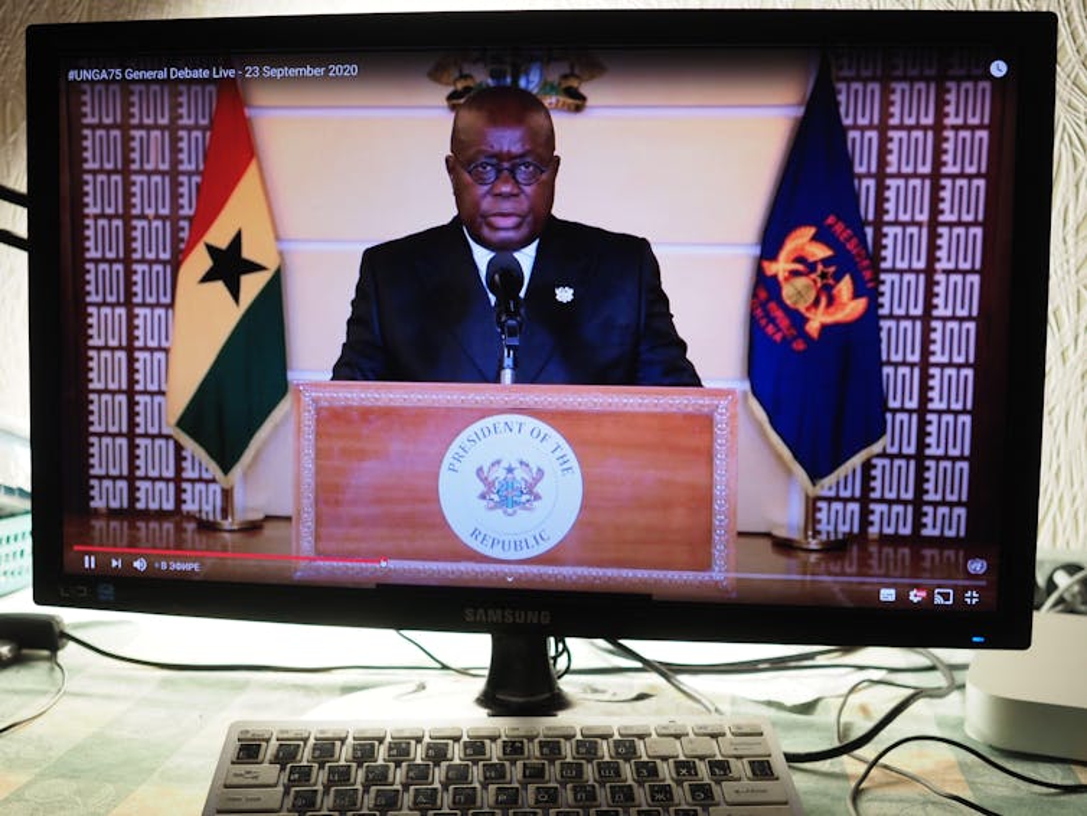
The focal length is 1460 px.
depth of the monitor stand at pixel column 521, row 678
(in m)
0.814m.
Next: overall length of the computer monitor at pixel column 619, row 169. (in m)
0.514m.
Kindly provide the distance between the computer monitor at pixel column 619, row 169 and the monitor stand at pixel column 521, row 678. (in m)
0.286m.
